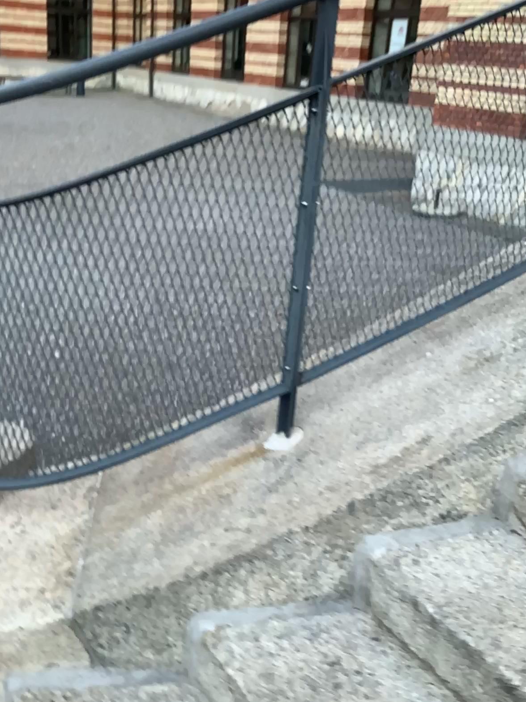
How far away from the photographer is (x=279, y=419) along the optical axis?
1752 millimetres

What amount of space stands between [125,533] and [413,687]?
66 cm

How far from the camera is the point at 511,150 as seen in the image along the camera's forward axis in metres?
1.62

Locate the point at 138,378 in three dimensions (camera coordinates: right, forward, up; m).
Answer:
(-0.28, 1.63, -0.06)

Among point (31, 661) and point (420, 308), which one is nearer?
point (31, 661)

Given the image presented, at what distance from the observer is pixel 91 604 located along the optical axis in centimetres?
148

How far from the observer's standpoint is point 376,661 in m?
1.36

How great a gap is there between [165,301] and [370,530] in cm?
65

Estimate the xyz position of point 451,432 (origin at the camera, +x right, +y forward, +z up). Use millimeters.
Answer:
(398, 1524, -173)

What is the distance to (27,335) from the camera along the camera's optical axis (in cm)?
161

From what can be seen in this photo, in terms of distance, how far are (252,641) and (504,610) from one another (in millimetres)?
479

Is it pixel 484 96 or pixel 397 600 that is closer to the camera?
pixel 397 600

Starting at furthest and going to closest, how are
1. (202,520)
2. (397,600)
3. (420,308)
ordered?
(420,308), (202,520), (397,600)

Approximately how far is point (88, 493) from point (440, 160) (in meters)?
1.14

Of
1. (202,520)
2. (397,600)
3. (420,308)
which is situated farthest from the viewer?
(420,308)

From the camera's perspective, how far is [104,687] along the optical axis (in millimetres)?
1456

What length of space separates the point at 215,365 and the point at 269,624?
22.0 inches

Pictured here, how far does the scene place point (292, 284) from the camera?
62.0 inches

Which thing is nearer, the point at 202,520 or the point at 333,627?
the point at 333,627

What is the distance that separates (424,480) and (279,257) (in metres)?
0.56

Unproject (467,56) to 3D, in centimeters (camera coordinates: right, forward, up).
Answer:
(44, 150, 63)

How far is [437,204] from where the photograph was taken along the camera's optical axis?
1605 millimetres

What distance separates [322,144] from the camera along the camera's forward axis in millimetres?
1480
